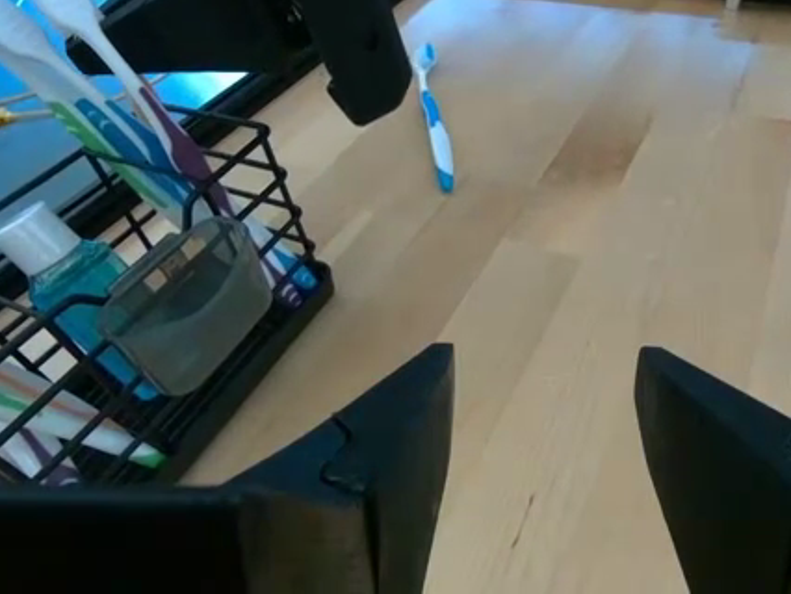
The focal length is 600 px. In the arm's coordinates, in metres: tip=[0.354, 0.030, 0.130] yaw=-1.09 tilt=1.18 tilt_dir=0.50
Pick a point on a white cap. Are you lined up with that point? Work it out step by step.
White cap: at (34, 240)
Going straight down, the gripper lands: below the picture
Gap right in the picture ~ -0.187 m
Gap up in the picture ~ 0.109 m
Picture right, in the arm's axes = (cos(yaw), sin(yaw)) = (cos(-1.09), sin(-1.09)) = (0.462, -0.887)
Picture up, in the arm's axes = (-sin(yaw), cos(yaw)) = (0.887, 0.462)
Move = gap right * picture right + gap up * picture up = -0.187 * (0.462, -0.887) + 0.109 * (0.887, 0.462) = (0.010, 0.216) m
Target = tip + move = (0.354, 0.030) + (0.010, 0.216) = (0.364, 0.246) m
Length of the move = sqrt(0.010**2 + 0.216**2) = 0.216 m
Lined up (within 0.02 m)? 0.216 >= 0.02, so no
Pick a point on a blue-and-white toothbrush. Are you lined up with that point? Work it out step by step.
Blue-and-white toothbrush: at (442, 173)
Going straight down, the gripper lands: below the picture
Gap right in the picture ~ -0.044 m
Gap up in the picture ~ 0.253 m
Picture right, in the arm's axes = (cos(yaw), sin(yaw)) = (cos(-1.09), sin(-1.09)) = (0.462, -0.887)
Picture up, in the arm's axes = (-sin(yaw), cos(yaw)) = (0.887, 0.462)
Move = gap right * picture right + gap up * picture up = -0.044 * (0.462, -0.887) + 0.253 * (0.887, 0.462) = (0.204, 0.156) m
Target = tip + move = (0.354, 0.030) + (0.204, 0.156) = (0.558, 0.186) m
Length of the move = sqrt(0.204**2 + 0.156**2) = 0.257 m
Lined up (within 0.02 m)? 0.257 >= 0.02, so no
